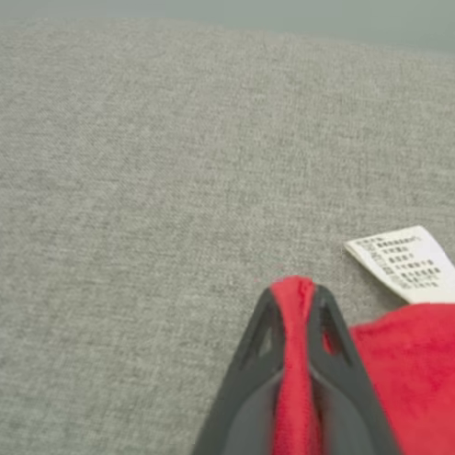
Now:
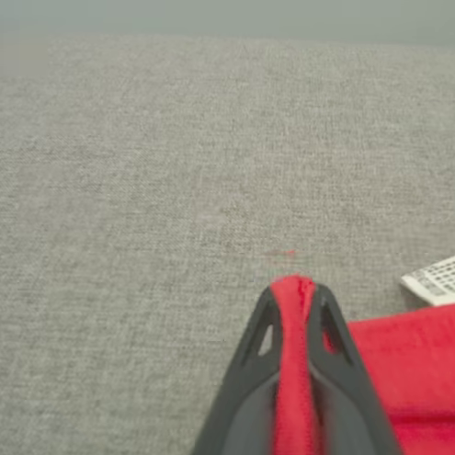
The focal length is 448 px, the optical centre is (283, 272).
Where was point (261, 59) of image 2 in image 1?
[283, 63]
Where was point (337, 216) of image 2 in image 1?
[369, 305]
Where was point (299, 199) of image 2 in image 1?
[319, 274]
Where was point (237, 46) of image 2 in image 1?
[255, 44]
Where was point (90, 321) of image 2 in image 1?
[11, 453]
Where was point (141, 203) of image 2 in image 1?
[107, 261]
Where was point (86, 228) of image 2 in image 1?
[29, 294]
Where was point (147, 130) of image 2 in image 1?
[130, 150]
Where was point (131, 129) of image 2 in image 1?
[111, 147]
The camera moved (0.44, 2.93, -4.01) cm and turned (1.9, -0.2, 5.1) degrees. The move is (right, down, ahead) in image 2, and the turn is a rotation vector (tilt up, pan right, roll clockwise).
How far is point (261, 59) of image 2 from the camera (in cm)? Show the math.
Match in image 1: (283, 63)
Lens distortion: small
Corrected for the turn = (283, 63) rotated by (-1.9, 0.2, -5.1) degrees = (267, 82)
Disparity in y = 82 − 59 = 23 px
Pixels from centre = 82 − 272 = -190 px
Depth = (focal length × move down − pixels from centre × move ahead) ÷ disparity = (448 × 2.93 − (-190) × (-4.01)) ÷ 23 = (1312.64 − 761.9) ÷ 23 = 550.74 ÷ 23 = 23.9 cm
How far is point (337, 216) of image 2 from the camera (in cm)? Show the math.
Match in image 1: (369, 305)
Lens distortion: small
Corrected for the turn = (369, 305) rotated by (-1.9, 0.2, -5.1) degrees = (374, 312)
Disparity in y = 312 − 216 = 96 px
Pixels from centre = 312 − 272 = 40 px
Depth = (focal length × move down − pixels from centre × move ahead) ÷ disparity = (448 × 2.93 − 40 × (-4.01)) ÷ 96 = (1312.64 − (-160.4)) ÷ 96 = 1473.04 ÷ 96 = 15.3 cm
